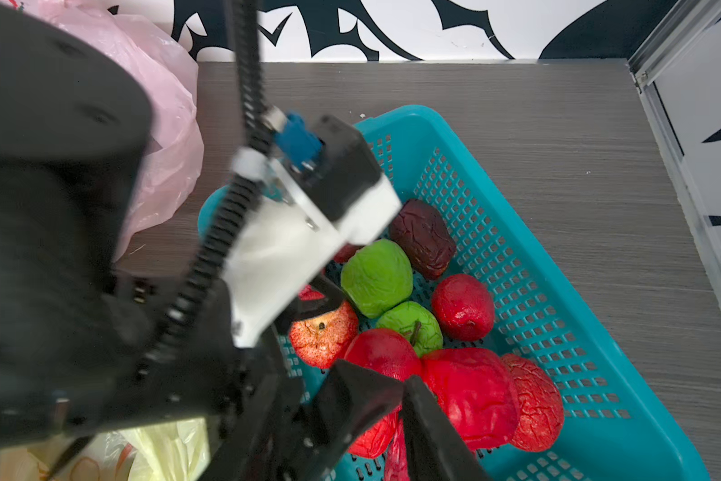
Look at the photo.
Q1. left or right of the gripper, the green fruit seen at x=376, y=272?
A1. right

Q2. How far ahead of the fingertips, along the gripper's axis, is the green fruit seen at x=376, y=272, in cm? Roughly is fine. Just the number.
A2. 17

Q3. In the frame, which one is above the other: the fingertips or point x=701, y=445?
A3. the fingertips

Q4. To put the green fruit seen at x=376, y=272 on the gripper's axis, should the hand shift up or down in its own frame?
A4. down

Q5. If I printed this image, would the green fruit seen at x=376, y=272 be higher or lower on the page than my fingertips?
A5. higher

